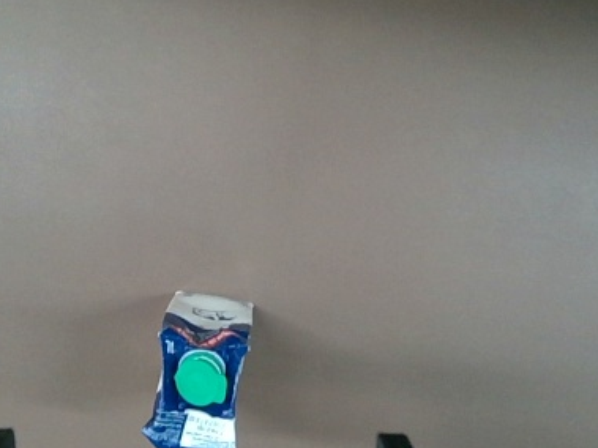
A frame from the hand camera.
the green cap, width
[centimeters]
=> 3.3 cm
